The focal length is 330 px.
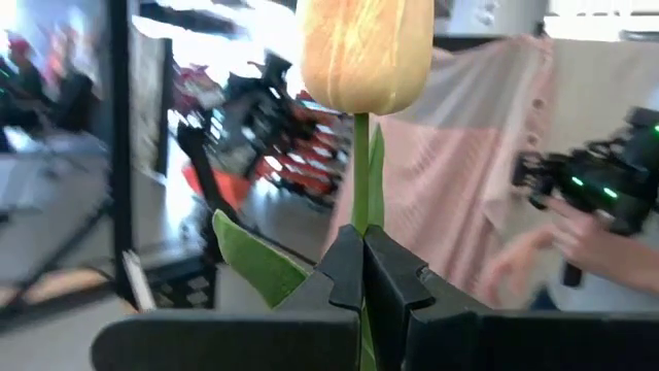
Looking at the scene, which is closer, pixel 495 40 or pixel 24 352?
pixel 24 352

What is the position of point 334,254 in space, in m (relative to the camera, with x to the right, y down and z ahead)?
(0.000, 0.016, 0.083)

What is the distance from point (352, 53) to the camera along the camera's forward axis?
0.285ft

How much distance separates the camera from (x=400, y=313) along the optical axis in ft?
0.218

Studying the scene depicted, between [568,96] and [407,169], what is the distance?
86.3cm

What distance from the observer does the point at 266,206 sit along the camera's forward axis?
148.25 inches

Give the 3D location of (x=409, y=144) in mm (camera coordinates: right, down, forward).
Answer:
(460, -262, 1991)

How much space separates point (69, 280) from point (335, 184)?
3215 millimetres

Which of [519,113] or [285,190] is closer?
[519,113]

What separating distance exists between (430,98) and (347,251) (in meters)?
1.962

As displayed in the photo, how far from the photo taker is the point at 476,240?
5.559 ft

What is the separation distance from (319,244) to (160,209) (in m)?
1.604

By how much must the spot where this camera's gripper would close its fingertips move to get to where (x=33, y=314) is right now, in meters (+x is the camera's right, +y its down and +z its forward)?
(-0.562, 0.213, 0.500)

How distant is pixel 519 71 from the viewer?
160.1 centimetres

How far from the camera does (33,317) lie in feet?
1.986

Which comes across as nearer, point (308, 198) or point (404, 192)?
point (404, 192)

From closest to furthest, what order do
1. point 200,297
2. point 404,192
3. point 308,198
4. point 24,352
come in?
point 24,352 → point 200,297 → point 404,192 → point 308,198

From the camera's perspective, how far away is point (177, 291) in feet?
2.683

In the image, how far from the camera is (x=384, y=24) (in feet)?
0.278

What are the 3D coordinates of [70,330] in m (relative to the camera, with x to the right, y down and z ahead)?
(-0.473, 0.256, 0.597)

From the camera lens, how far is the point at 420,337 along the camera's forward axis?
0.056 meters

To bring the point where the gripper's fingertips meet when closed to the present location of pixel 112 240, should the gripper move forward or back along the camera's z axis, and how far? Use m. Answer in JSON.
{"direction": "forward", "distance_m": 0.568}

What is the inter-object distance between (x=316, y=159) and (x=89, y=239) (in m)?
3.380

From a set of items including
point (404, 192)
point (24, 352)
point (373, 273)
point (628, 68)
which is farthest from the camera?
point (404, 192)

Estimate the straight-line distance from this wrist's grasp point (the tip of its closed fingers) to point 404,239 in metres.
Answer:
1.966

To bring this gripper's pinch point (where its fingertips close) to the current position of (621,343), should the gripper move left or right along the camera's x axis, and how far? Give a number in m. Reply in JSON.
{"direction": "right", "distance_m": 0.020}

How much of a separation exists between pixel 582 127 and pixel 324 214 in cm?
268.5
